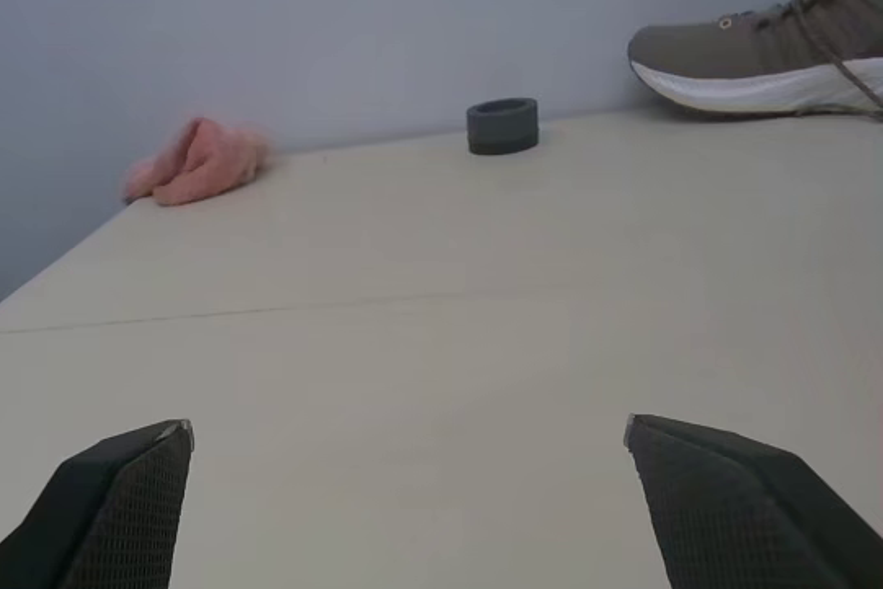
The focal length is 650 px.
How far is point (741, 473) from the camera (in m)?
0.07
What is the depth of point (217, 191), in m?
0.64
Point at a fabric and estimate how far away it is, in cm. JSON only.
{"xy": [209, 159], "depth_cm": 62.9}
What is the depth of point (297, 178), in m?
0.64
